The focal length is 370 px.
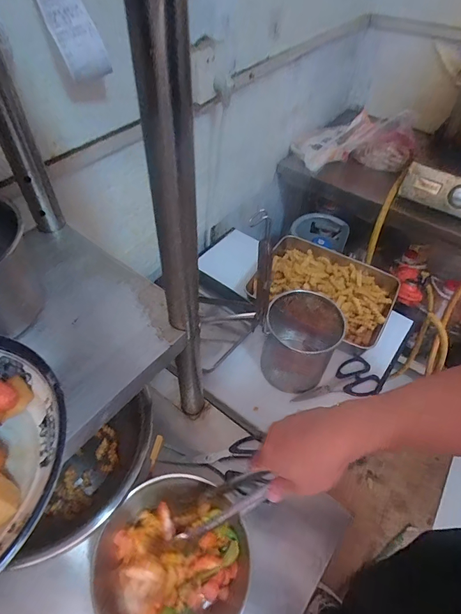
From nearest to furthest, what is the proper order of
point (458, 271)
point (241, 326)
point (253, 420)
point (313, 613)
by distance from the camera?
point (253, 420), point (241, 326), point (313, 613), point (458, 271)

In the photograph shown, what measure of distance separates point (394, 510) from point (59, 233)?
131.1cm

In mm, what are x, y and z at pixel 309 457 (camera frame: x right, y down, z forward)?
(77, 146, 359)

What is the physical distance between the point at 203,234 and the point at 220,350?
0.336m

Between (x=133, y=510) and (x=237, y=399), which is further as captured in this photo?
(x=237, y=399)

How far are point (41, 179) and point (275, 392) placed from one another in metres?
0.524

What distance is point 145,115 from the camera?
0.249m

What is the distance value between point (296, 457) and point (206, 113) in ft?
2.284

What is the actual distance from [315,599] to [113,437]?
0.873 metres

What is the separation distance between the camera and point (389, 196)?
984 millimetres

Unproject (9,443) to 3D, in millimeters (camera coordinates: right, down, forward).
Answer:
(-192, 120, 323)

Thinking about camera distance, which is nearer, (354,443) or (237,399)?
(354,443)

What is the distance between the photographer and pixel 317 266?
872mm

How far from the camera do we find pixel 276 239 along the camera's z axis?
1343mm

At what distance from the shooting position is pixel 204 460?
561mm

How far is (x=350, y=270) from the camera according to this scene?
883 millimetres

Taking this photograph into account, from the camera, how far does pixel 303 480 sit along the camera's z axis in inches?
14.37

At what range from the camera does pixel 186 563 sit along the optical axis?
1.520 ft

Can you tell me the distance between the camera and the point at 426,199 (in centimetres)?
95.8

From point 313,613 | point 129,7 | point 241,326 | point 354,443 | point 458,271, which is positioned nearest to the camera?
point 129,7

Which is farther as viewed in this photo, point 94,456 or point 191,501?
point 94,456

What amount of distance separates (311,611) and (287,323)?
2.756ft

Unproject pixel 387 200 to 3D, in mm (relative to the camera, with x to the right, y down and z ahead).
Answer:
(421, -286, 991)
